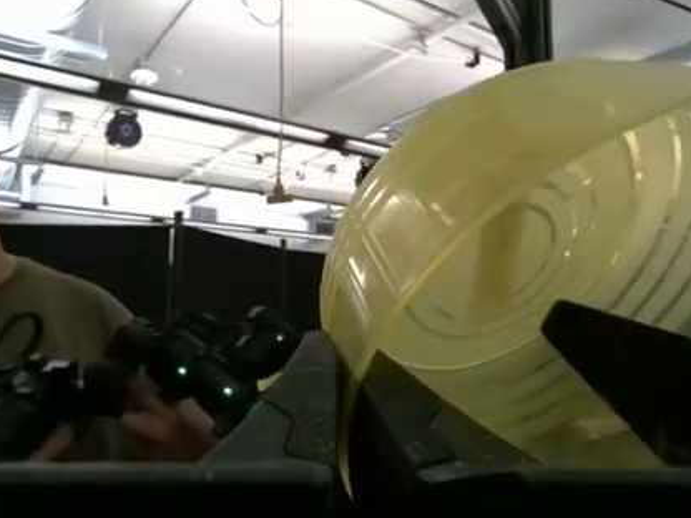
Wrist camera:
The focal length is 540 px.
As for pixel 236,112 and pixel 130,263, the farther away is pixel 236,112.
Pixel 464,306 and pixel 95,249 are 1.346 m apart.
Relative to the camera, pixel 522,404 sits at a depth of 0.162 m.
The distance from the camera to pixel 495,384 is 0.163 m.
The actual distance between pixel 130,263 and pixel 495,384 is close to 1.355 m.
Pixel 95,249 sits 1.321 m from the camera.
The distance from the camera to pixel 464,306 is 0.157 m.
